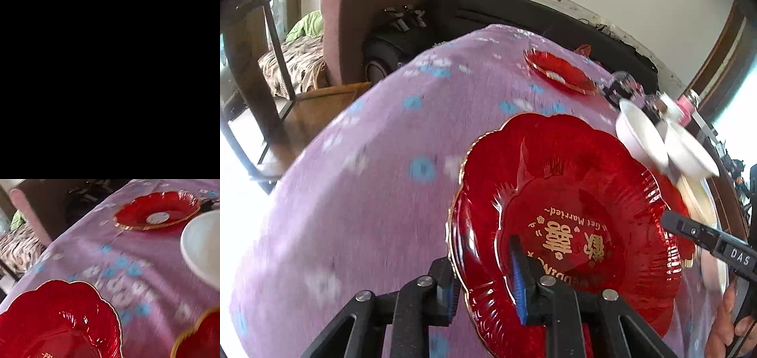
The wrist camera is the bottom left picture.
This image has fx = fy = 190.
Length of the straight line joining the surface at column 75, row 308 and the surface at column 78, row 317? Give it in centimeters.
1.0 centimeters
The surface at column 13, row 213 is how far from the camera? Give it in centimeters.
299.6 centimeters
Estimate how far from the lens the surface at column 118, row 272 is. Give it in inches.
10.8 inches
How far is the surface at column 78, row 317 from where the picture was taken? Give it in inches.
8.2 inches
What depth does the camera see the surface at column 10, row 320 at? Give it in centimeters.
21.8 centimeters
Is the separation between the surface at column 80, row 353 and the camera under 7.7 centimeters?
no
